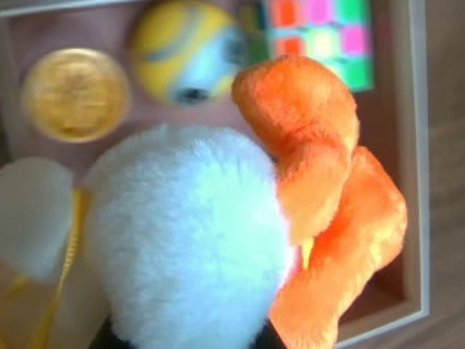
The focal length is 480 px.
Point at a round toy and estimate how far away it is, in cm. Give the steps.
Location: (188, 49)
Endpoints: (132, 51), (245, 51)
Size in pixels = 245 - 132 = 113 px
Real size ≈ 5.7 cm
Depth = focal length × real size / size in pixels = 480 × 5.7 / 113 = 24.2 cm
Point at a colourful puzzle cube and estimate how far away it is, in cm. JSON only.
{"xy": [311, 22], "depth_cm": 24.8}
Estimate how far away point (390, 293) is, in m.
0.379
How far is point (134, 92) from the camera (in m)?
0.286
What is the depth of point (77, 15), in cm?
27.0
